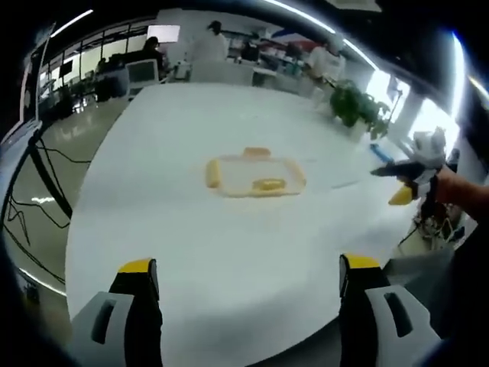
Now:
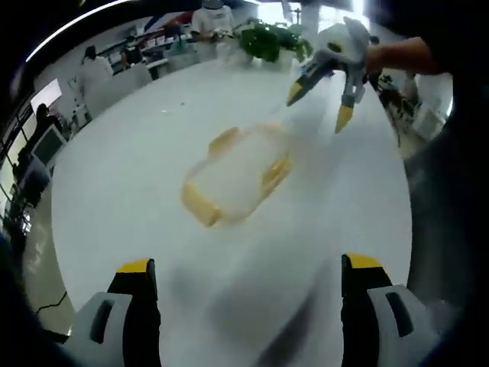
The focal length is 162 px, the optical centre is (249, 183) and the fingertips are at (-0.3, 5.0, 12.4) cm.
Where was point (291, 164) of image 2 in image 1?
[285, 194]
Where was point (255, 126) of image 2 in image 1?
[284, 159]
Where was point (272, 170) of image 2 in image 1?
[263, 183]
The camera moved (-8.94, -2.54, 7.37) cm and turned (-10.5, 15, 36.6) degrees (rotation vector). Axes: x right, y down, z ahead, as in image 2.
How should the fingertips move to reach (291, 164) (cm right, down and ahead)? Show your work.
In image 1: (285, 194)
Lens distortion: small
With the camera's turn undone = (285, 194) rotated by (10.5, -15, -36.6) degrees = (235, 156)
Parallax in x = 235 - 291 = -56 px
Pixels from centre = 235 - 249 = -14 px
Depth = (focal length * move right - pixels from centre * move ahead) / parallax = (162 * (-8.94) - (-14) * 7.37) / (-56) = (-1448.28 - (-103.18)) / (-56) = -1345.1 / (-56) = 24.0 cm
Right of the camera ≈ 6.5 cm
Down from the camera ≈ -2.9 cm
From the fingertips = (right, down, depth) - fingertips = (6.5, -2.9, 24.0) - (-0.3, 5.0, 12.4) = (6.8, -7.9, 11.6) cm
Between the fingers? no
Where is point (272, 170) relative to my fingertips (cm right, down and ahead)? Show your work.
In image 1: (263, 183)
Lens distortion: small
With the camera's turn undone = (263, 183) rotated by (10.5, -15, -36.6) degrees = (211, 159)
Parallax in x = 211 - 272 = -61 px
Pixels from centre = 211 - 249 = -38 px
Depth = (focal length * move right - pixels from centre * move ahead) / parallax = (162 * (-8.94) - (-38) * 7.37) / (-61) = (-1448.28 - (-280.06)) / (-61) = -1168.22 / (-61) = 19.2 cm
Right of the camera = (x - centre x) * depth / focal length = (272 - 249) * 19.2 / 162 = 2.7 cm
Down from the camera = (y - centre y) * depth / focal length = (170 - 183) * 19.2 / 162 = -1.5 cm
From the fingertips = (right, down, depth) - fingertips = (2.7, -1.5, 19.2) - (-0.3, 5.0, 12.4) = (3.0, -6.5, 6.8) cm
Between the fingers? no
